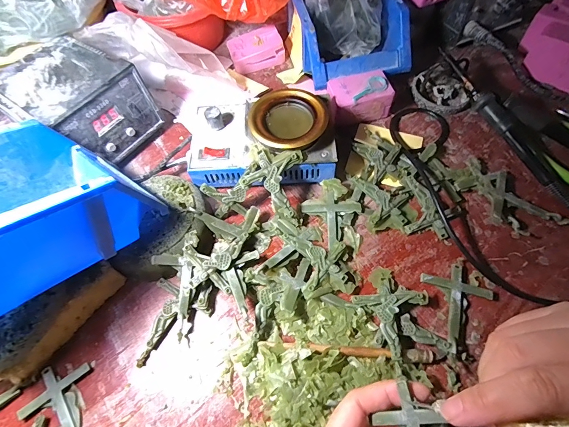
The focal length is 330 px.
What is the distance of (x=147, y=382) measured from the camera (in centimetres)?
27.9

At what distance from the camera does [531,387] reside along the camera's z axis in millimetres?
151

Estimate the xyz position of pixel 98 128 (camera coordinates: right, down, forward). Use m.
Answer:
(-0.194, -0.089, 0.346)

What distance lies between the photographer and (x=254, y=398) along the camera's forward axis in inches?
10.58

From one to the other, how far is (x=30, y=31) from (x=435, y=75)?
0.479 metres

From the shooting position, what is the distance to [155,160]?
1.299 feet

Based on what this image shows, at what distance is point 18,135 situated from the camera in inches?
10.81

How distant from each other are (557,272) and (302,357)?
247mm

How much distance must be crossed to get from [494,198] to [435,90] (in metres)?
0.166

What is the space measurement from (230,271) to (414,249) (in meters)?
0.177

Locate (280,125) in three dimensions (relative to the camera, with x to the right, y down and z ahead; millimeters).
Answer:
(-4, -90, 343)

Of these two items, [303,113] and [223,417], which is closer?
[223,417]

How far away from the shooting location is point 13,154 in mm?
277

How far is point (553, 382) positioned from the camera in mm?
149

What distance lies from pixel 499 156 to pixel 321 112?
0.208 meters

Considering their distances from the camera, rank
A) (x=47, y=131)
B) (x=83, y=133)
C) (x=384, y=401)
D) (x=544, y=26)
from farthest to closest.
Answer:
1. (x=544, y=26)
2. (x=83, y=133)
3. (x=47, y=131)
4. (x=384, y=401)

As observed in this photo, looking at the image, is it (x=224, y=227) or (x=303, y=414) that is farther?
(x=224, y=227)

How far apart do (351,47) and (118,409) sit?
0.460 metres

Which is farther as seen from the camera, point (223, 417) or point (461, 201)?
point (461, 201)

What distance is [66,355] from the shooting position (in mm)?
294

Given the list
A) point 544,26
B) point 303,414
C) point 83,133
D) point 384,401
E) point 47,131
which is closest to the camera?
point 384,401

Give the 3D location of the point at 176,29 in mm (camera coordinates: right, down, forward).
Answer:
(-136, -231, 418)

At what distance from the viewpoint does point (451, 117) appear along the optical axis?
1.309 ft
